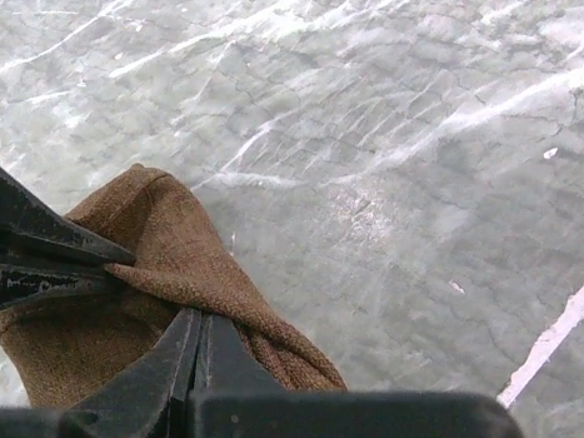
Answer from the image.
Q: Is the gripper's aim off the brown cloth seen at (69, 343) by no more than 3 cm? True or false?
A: False
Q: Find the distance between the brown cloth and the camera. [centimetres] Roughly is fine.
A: 17
